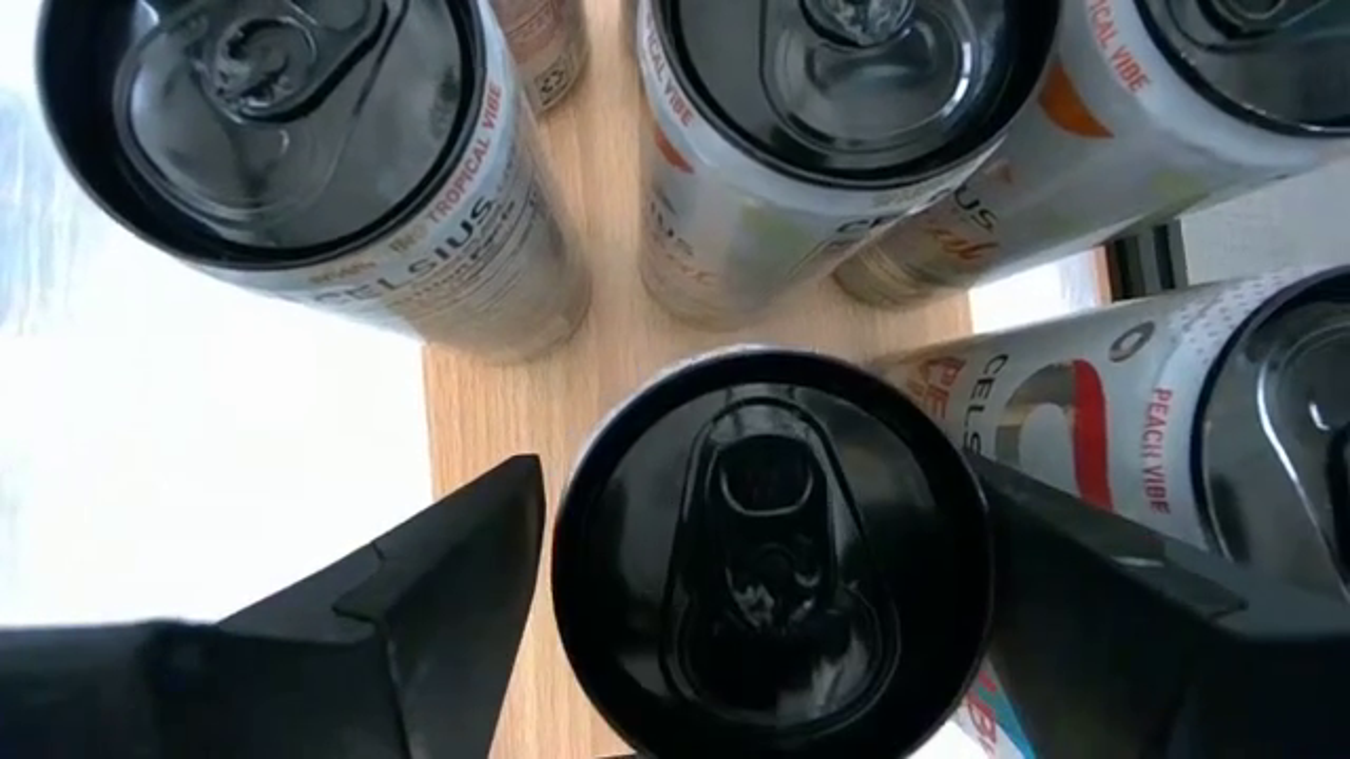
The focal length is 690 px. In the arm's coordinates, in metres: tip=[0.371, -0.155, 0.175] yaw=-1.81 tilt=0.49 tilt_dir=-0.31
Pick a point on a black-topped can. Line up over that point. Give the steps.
Black-topped can: pixel (770, 553)
Where the gripper would land: (734, 494)
Error right in the image ≈ 0.001 m
Error up in the image ≈ -0.006 m
Image right, in the arm's axes = (cos(yaw), sin(yaw)) = (cos(-1.81), sin(-1.81)) = (-0.237, -0.972)
Image up, in the arm's axes = (-sin(yaw), cos(yaw)) = (0.972, -0.237)
Move = error right × image right + error up × image up = 0.001 × (-0.237, -0.972) + (-0.006) × (0.972, -0.237) = (-0.006, 0.000) m
Target = tip + move = (0.371, -0.155) + (-0.006, 0.000) = (0.365, -0.155) m
Distance to move = √((-0.006)² + 0.000²) = 0.006 m
Already lined up (within 0.02 m)? 0.006 < 0.02, so yes
